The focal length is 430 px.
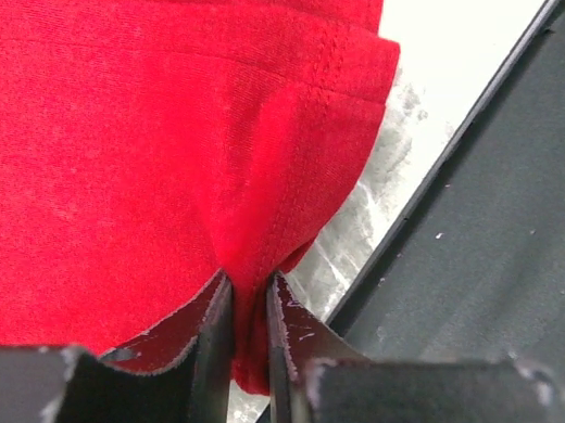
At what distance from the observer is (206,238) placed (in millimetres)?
149

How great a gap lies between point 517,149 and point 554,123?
0.017 meters

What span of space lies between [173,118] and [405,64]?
0.276ft

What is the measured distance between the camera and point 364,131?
14.9 cm

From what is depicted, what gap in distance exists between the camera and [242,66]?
13.7 cm

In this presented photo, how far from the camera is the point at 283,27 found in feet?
0.446

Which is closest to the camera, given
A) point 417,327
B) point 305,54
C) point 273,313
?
point 273,313

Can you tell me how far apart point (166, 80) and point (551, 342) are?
0.565 ft

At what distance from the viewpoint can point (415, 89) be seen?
0.509 feet

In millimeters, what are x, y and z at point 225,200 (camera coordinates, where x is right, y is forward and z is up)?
(-19, 143, 4)

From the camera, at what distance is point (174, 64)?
0.141 metres

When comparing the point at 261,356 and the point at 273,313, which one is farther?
the point at 261,356

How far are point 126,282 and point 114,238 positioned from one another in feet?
0.055

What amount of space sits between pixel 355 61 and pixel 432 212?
6.1 cm

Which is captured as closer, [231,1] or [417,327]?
[231,1]

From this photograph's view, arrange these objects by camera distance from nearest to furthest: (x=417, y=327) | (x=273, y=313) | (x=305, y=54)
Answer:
(x=273, y=313) → (x=305, y=54) → (x=417, y=327)

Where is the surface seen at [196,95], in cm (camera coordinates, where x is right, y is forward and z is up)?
(-2.9, 14.1, 3.8)

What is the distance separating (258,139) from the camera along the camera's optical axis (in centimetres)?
14.0

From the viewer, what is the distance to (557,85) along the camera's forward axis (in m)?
0.158

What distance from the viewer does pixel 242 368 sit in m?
0.145

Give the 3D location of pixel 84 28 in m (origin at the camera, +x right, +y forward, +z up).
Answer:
(-0.066, 0.140, 0.061)

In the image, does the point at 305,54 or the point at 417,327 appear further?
the point at 417,327

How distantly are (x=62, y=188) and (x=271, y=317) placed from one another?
9.3 centimetres
